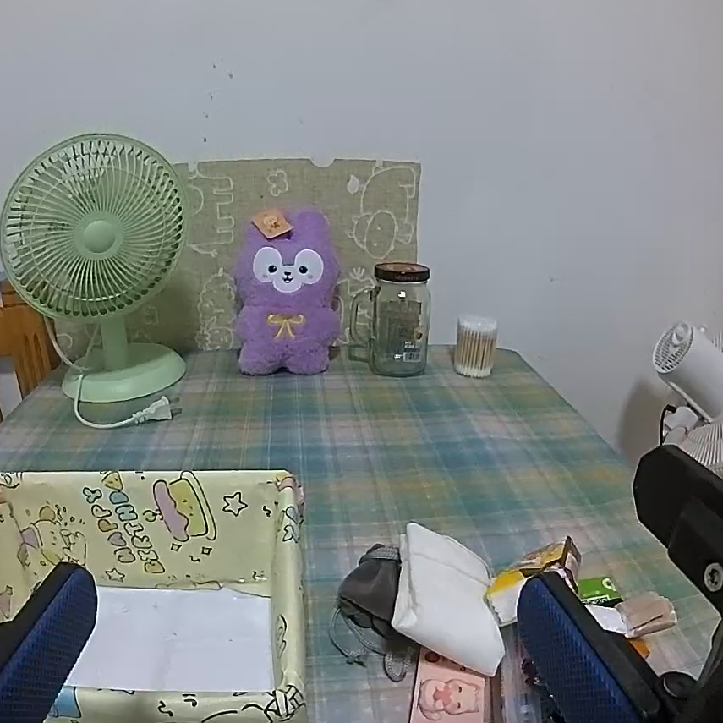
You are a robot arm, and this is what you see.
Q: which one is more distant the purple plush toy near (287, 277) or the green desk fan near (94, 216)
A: The purple plush toy, I'd say.
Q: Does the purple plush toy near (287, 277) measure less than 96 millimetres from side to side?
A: no
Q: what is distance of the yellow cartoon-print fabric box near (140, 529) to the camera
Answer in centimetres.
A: About 29.9 centimetres.
